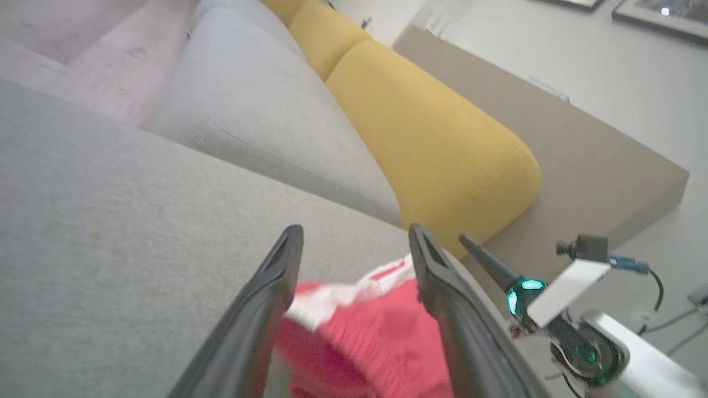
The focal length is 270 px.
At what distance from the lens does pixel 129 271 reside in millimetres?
148

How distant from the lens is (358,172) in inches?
25.94

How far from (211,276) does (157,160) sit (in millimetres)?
125

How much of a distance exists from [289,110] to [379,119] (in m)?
0.50

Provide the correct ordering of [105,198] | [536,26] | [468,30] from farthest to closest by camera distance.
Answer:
[468,30]
[536,26]
[105,198]

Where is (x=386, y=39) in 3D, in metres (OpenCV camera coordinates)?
(0.207, -1.124, 1.745)

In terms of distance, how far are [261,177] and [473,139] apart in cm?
62.5

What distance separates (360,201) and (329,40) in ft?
4.48

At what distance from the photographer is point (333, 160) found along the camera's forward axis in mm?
601

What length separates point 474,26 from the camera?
1.60 meters

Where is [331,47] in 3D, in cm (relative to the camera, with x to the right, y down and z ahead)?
(-13.3, -92.4, 151.0)

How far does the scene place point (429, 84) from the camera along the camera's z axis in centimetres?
95.8

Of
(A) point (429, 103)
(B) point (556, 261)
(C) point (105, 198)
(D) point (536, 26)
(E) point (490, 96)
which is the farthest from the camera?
(D) point (536, 26)

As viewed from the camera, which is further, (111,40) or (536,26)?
(536,26)

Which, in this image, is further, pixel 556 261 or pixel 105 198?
pixel 556 261

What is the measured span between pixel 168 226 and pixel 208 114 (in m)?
0.32

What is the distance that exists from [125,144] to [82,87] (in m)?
0.86

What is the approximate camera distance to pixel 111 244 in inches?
5.97

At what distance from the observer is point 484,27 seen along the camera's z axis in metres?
1.55

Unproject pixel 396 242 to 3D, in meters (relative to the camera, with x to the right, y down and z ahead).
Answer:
(0.068, 0.051, 0.441)

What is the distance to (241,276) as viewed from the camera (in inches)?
7.67

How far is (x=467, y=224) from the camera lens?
0.77 m

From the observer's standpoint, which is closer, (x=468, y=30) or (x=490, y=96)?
(x=490, y=96)
